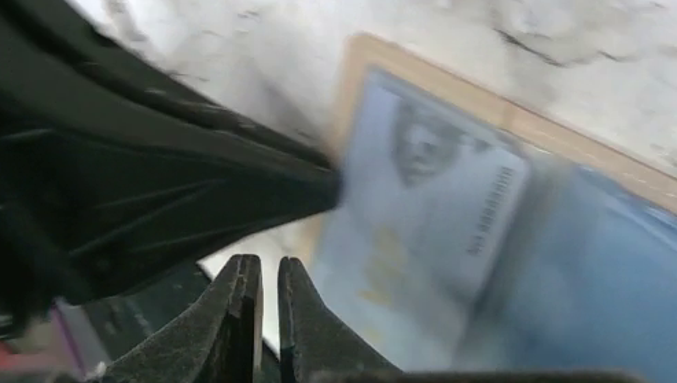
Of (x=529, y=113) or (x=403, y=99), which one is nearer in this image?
(x=529, y=113)

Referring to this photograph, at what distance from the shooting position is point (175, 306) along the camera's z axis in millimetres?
296

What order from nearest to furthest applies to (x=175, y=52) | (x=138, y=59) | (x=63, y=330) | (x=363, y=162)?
(x=138, y=59), (x=363, y=162), (x=175, y=52), (x=63, y=330)

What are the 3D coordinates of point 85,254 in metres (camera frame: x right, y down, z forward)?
(-0.071, 0.018, 0.162)

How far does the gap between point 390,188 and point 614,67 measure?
2.72 inches

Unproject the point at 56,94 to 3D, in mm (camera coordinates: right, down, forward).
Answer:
(-64, -22, 131)

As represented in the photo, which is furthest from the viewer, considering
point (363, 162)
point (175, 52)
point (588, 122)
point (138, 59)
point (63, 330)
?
point (63, 330)

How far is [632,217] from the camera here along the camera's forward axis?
5.13 inches

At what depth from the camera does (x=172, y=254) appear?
0.177m

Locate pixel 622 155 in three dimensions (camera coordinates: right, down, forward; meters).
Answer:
(0.060, -0.008, 0.131)

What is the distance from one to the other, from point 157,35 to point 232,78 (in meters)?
0.063

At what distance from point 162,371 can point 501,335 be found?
104 mm

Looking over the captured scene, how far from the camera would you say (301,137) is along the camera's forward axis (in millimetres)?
205

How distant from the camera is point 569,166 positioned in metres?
0.139

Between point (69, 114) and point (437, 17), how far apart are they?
3.75 inches

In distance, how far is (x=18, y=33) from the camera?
13.1cm

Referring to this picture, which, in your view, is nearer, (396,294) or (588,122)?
(588,122)

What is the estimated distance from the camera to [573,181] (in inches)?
5.44

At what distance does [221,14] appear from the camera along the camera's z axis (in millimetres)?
228

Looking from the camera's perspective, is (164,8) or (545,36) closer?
(545,36)

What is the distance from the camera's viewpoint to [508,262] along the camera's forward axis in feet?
0.497

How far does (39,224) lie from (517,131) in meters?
0.121

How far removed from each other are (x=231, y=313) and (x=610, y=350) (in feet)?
0.286
